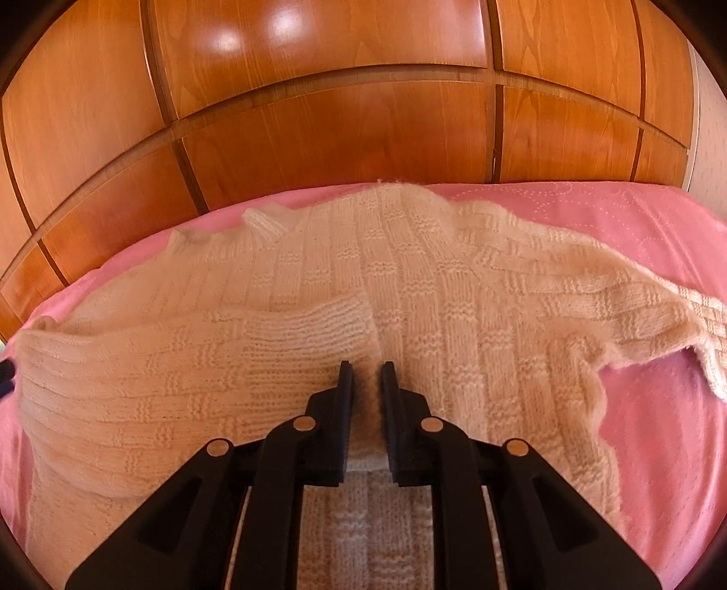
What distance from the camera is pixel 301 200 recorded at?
0.919 feet

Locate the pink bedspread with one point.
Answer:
(636, 218)

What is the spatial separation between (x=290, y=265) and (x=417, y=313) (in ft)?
0.29

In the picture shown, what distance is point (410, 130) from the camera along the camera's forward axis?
0.888ft

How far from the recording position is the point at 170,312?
162mm

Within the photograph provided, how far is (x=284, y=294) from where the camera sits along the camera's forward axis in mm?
158

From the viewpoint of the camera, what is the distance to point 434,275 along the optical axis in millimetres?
154

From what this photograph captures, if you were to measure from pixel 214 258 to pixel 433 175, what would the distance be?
26.8 cm

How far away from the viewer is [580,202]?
22.8cm

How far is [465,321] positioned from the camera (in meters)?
0.13

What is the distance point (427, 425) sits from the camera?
7.6 cm

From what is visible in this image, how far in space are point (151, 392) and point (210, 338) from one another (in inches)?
1.97

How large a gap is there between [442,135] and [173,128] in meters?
0.31

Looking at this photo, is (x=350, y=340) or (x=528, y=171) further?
(x=528, y=171)

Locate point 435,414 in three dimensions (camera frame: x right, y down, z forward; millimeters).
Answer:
(30, 45, 103)

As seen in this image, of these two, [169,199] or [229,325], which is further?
[169,199]

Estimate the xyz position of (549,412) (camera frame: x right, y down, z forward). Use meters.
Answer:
(0.081, 0.047, 0.093)

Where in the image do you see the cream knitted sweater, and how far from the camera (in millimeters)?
[317, 290], 156 millimeters

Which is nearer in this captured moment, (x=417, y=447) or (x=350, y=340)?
(x=417, y=447)
